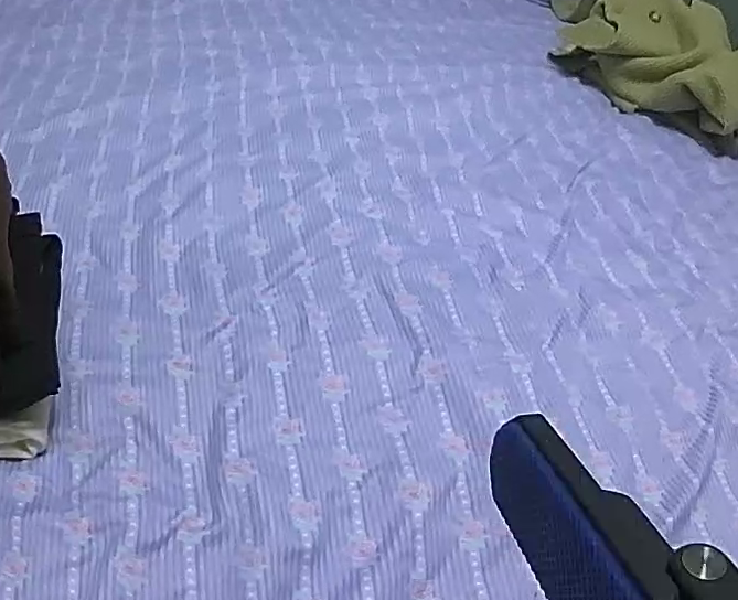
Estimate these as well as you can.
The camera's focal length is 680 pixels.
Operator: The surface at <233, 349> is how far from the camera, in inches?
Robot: Estimated at 26.6 in.
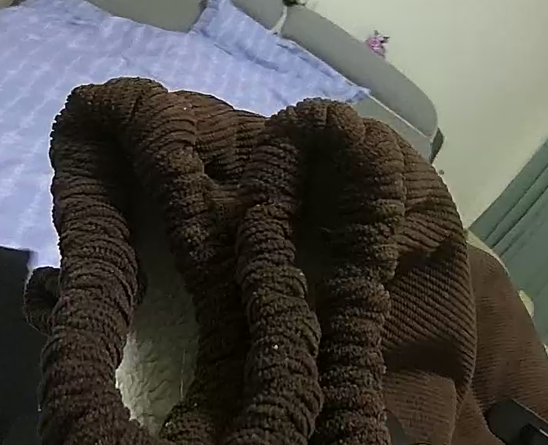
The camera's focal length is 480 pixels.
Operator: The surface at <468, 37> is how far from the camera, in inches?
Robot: Estimated at 84.0 in.
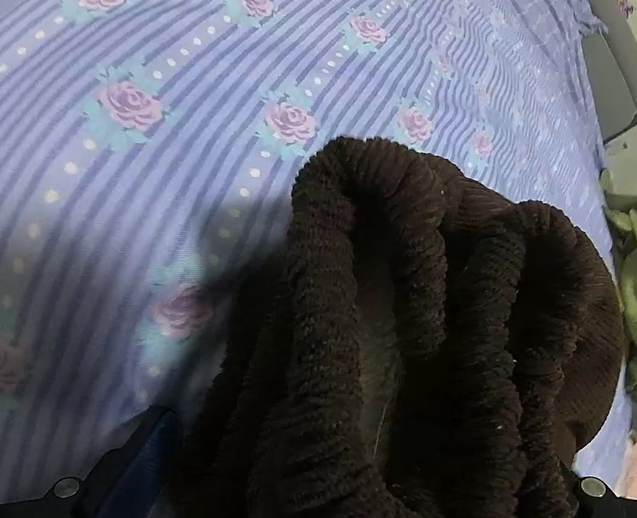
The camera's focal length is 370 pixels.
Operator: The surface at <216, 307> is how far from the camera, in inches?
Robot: Estimated at 4.5 in.
